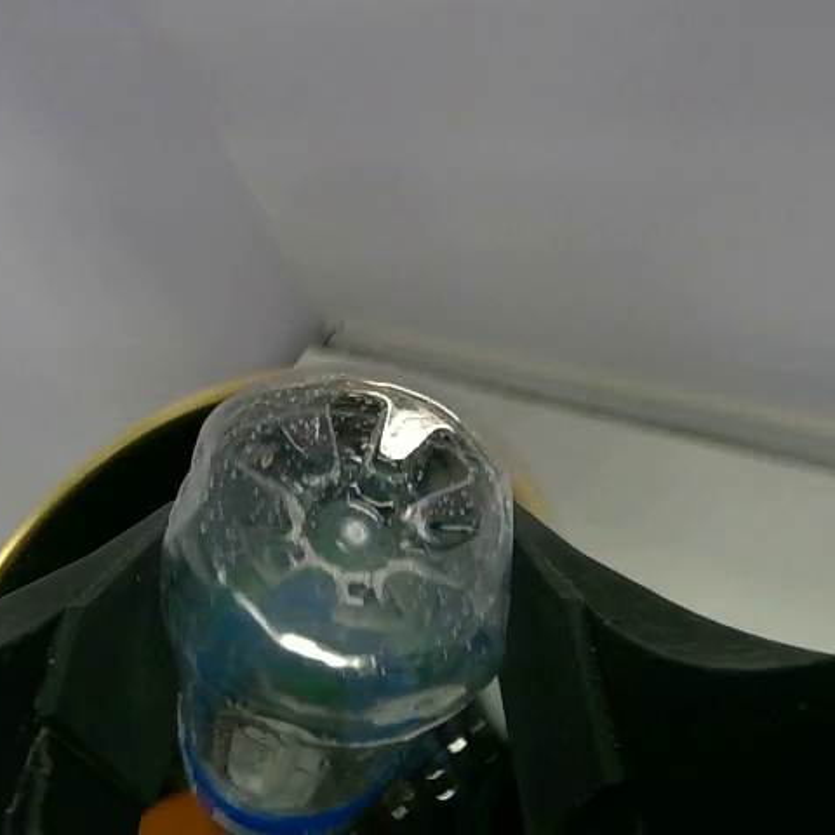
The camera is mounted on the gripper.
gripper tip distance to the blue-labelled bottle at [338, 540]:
3 centimeters
